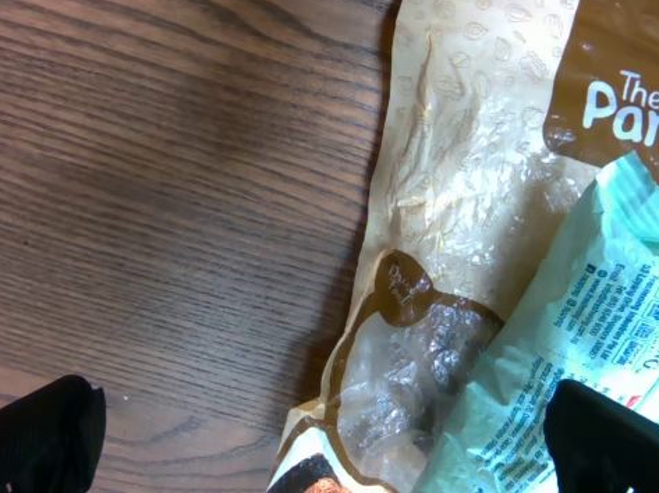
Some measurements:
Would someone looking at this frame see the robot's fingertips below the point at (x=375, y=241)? yes
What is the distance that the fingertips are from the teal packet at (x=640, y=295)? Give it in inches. 3 in
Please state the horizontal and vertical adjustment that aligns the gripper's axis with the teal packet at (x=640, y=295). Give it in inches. 3 in to the right; 1 in up
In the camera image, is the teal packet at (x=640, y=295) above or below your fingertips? above
